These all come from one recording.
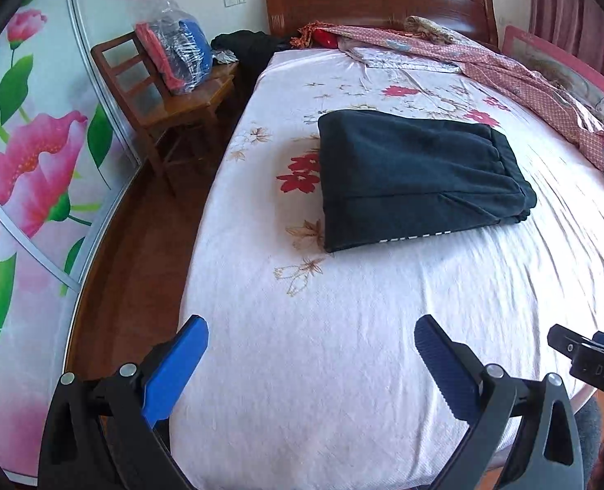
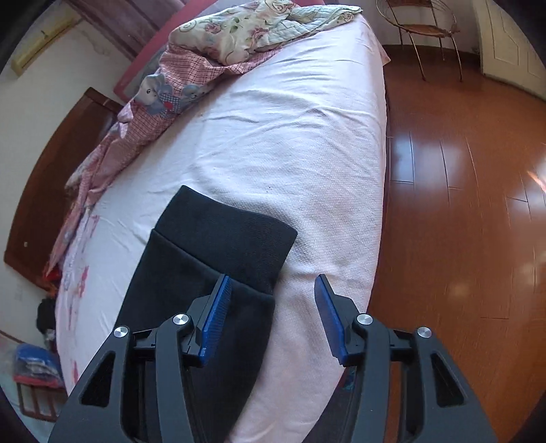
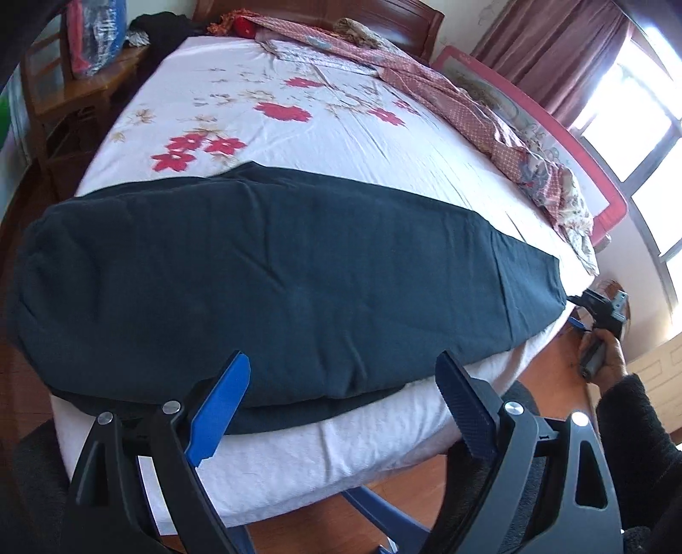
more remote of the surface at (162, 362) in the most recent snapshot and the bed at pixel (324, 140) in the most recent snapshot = The bed at pixel (324, 140) in the most recent snapshot
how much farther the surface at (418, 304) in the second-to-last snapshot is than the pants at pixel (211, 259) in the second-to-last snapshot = 0.289 meters
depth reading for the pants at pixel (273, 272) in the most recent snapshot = 0.199 meters
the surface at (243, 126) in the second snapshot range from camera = 0.249 meters
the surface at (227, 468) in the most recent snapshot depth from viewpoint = 0.142 meters
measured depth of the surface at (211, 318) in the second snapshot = 0.082 meters
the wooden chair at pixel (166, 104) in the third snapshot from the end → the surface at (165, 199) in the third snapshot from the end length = 0.502 meters
